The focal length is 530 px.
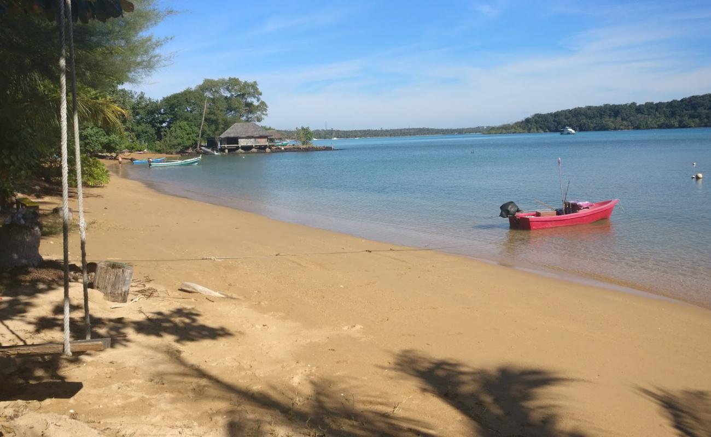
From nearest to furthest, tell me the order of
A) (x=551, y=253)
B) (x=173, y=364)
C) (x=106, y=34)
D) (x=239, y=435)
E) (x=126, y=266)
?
(x=239, y=435) → (x=173, y=364) → (x=126, y=266) → (x=106, y=34) → (x=551, y=253)

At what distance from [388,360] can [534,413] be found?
151 centimetres

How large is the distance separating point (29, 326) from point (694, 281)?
11.3 metres

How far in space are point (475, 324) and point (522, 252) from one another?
7146 millimetres

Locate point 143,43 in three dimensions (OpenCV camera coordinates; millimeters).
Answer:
(-3855, -3188, 9727)

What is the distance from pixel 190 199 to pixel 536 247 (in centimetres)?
1593

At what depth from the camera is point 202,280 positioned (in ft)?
26.5

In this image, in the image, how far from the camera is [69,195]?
18000 mm

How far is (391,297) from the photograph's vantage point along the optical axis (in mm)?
8023

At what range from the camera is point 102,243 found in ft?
33.7

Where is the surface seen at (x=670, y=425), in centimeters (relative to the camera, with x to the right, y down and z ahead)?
(272, 179, 463)

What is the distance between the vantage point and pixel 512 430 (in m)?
4.24

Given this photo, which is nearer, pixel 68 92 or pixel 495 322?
pixel 495 322

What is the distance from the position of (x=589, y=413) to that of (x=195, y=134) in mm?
80200

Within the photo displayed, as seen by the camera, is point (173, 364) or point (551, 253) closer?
point (173, 364)

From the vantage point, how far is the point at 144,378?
445 cm

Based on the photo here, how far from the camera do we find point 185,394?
4238 millimetres

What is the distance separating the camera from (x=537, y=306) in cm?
816

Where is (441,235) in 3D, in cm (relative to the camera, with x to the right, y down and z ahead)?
(255, 51, 1584)

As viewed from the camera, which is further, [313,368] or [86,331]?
[313,368]

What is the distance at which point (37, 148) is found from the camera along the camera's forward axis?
923 centimetres

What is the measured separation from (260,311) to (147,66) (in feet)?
19.6

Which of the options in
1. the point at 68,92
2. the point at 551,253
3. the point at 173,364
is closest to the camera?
the point at 173,364
